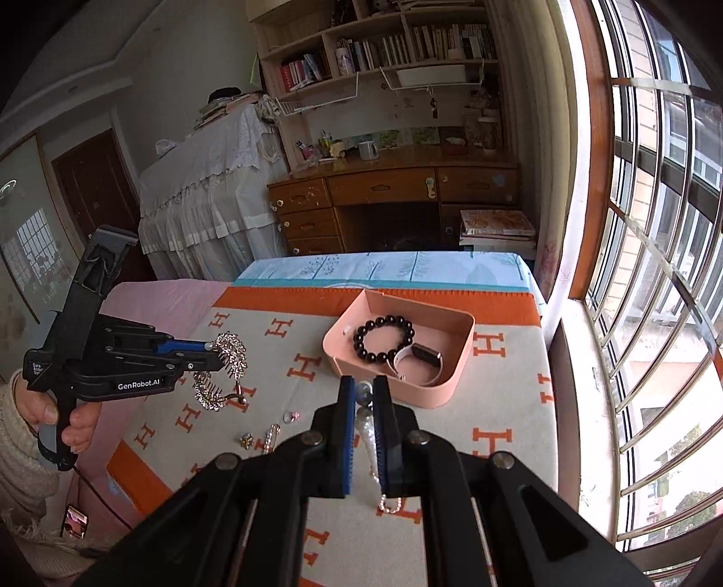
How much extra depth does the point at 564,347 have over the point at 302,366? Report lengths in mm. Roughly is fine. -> I'd say 312 mm.
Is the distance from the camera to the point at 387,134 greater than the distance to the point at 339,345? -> Yep.
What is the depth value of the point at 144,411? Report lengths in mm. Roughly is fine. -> The point at 144,411 sits about 379 mm away.
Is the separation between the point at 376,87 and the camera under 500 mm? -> Nope.
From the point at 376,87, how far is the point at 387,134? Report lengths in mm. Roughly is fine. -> Estimated: 309 mm.
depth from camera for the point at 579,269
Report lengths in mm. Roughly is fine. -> Depth: 737 mm.
